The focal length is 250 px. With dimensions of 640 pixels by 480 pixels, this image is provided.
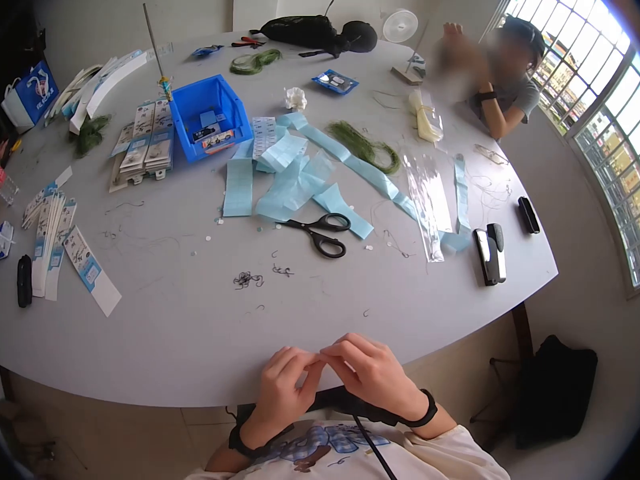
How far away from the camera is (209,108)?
1.466ft

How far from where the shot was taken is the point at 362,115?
1.741 ft

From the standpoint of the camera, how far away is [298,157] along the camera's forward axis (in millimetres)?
407

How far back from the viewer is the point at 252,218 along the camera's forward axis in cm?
37.0

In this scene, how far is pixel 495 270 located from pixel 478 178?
0.282 meters

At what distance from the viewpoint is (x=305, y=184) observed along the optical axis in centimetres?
40.7

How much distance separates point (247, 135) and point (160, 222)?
0.699ft

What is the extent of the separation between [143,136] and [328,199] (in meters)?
0.406

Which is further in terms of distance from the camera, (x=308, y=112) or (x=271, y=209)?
(x=308, y=112)

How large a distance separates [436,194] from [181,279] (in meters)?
0.496

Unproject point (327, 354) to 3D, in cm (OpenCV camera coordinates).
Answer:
(0.8, 12.7, 25.1)

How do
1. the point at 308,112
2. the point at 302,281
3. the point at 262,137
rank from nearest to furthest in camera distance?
the point at 302,281 → the point at 262,137 → the point at 308,112

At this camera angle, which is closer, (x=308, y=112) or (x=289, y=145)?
(x=289, y=145)

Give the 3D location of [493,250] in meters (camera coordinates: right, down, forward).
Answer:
(0.346, 0.021, 0.397)

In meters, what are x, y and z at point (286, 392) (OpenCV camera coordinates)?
(-0.036, 0.165, 0.226)

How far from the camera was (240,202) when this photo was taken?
0.377 m

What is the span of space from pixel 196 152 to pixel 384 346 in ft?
1.318

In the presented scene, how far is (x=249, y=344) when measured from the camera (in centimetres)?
29.1

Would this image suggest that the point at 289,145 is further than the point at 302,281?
Yes

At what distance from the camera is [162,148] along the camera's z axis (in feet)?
1.173

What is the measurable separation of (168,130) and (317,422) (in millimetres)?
610

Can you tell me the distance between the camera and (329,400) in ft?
1.354

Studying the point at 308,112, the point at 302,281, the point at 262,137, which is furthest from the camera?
the point at 308,112
